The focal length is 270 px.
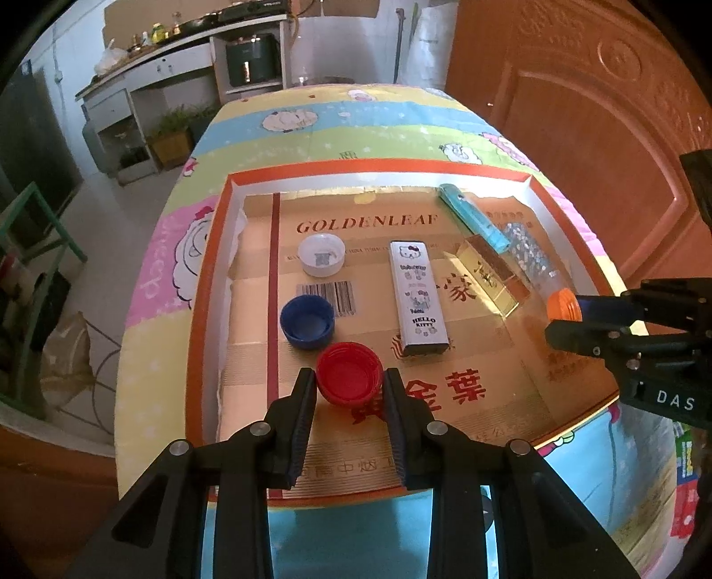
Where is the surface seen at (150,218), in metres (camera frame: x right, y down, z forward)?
(-0.971, -0.417, 1.012)

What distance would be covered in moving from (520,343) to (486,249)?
0.228ft

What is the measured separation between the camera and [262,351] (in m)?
0.152

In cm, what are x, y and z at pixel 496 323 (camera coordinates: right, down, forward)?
(9.7, 1.2, 16.6)

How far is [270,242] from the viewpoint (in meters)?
0.196

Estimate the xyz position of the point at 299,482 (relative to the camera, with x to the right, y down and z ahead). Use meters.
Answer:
(-0.024, 0.080, 0.103)

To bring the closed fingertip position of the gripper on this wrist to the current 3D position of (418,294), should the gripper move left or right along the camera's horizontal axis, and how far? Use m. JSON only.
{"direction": "right", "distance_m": 0.040}

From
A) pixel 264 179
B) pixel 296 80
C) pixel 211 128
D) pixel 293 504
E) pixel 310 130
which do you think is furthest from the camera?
pixel 296 80

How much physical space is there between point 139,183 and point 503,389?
1.906 m

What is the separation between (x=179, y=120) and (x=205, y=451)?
1746 mm

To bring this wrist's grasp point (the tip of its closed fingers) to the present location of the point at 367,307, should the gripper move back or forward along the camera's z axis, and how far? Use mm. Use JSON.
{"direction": "forward", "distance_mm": 40}

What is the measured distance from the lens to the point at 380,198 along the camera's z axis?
22.6cm

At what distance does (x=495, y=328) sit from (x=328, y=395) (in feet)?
0.392

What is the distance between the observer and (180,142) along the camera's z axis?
1.089 metres

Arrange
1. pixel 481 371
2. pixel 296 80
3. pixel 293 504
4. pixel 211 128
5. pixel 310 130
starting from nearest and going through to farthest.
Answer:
pixel 293 504 → pixel 481 371 → pixel 310 130 → pixel 211 128 → pixel 296 80

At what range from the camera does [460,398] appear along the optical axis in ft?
0.441

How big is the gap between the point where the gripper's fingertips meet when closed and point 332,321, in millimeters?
34

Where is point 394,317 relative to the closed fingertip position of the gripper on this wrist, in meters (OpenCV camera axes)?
(0.026, -0.027, 0.036)

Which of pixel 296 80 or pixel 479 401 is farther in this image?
pixel 296 80

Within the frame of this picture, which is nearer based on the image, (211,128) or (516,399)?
(516,399)

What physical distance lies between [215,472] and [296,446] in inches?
1.03

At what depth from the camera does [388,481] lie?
0.104 metres

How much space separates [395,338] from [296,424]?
0.301 ft

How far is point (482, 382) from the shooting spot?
0.141m

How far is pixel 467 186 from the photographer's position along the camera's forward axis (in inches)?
9.24

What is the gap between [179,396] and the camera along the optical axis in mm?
138

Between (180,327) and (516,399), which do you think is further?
(180,327)
